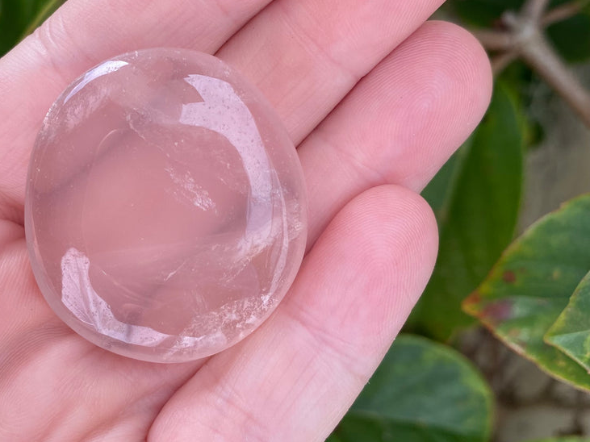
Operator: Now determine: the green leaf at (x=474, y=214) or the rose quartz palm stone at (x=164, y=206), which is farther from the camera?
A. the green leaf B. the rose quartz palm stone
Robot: A
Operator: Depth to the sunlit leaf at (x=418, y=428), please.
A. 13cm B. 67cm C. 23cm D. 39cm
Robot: C
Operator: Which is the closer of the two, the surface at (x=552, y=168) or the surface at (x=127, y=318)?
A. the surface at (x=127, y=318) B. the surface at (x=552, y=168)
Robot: A
